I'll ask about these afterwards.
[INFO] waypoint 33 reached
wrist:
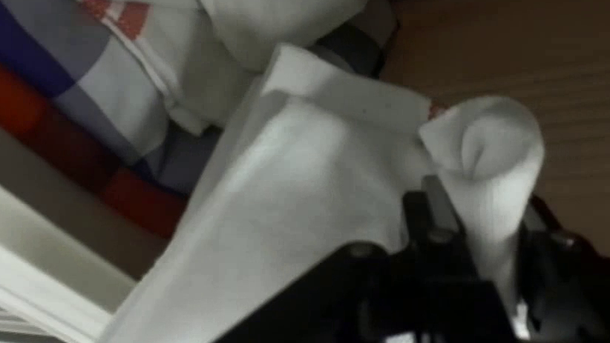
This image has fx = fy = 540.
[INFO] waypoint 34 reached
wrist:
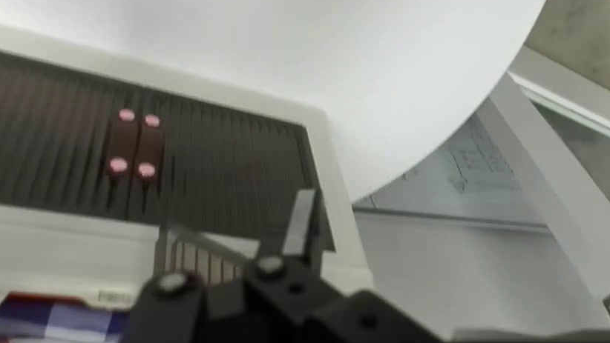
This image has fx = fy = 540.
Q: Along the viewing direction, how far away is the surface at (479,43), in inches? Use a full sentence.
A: From the viewpoint of this photo, the surface at (479,43) is 26.2 inches away.
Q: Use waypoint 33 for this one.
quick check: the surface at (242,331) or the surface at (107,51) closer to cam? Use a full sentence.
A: Of the surface at (242,331) and the surface at (107,51), the camera is closer to the surface at (242,331).
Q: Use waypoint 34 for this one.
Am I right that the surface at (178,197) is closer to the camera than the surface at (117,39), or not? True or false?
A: true
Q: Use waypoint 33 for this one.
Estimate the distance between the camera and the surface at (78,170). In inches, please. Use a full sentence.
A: Along the camera's viewing axis, the surface at (78,170) is 10.3 inches out.
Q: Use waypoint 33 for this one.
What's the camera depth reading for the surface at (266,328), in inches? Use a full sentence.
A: The surface at (266,328) sits 3.9 inches from the camera.
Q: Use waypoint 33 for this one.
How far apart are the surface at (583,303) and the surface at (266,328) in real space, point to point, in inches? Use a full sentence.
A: The surface at (583,303) and the surface at (266,328) are 2.4 inches apart.
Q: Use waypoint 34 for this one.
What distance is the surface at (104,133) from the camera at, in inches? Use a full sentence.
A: The distance between the lens and the surface at (104,133) is 18.9 inches.
